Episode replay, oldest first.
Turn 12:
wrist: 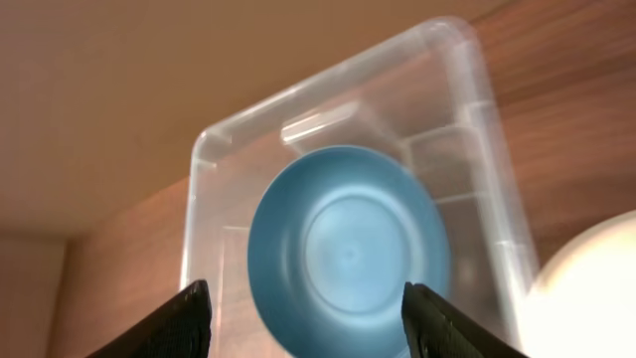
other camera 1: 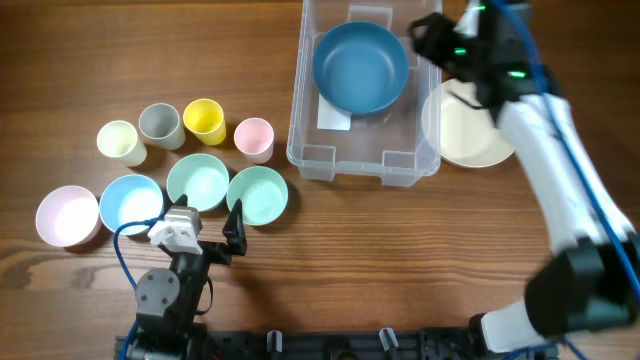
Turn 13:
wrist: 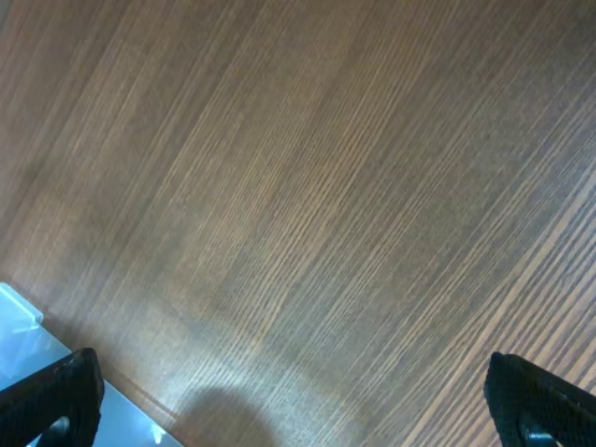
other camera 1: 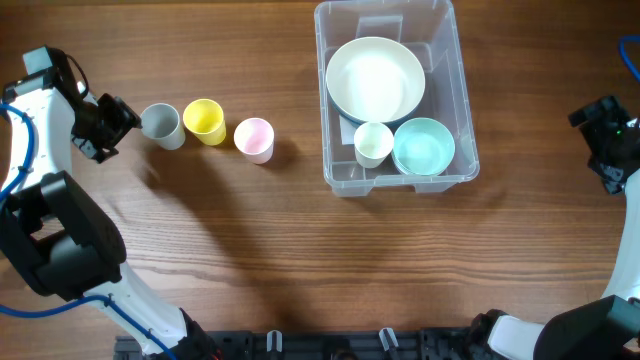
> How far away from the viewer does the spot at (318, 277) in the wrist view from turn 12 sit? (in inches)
Somewhere near 12.9 in.
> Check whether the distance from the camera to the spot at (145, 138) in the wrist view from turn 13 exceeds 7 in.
yes
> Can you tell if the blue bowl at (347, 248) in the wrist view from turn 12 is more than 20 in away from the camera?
no
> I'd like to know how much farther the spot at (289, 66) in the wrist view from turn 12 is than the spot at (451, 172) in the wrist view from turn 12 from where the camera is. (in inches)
Around 1.9 in deeper.
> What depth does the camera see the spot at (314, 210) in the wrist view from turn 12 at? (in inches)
13.2 in from the camera.
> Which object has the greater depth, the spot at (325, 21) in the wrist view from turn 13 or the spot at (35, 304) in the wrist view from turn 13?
Looks like the spot at (35, 304) in the wrist view from turn 13.
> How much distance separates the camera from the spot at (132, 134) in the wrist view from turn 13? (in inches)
Close to 13.4 in.
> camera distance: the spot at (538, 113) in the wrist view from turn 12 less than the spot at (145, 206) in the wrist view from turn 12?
yes
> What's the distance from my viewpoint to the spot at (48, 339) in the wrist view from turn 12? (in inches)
The spot at (48, 339) in the wrist view from turn 12 sits about 28.9 in away.
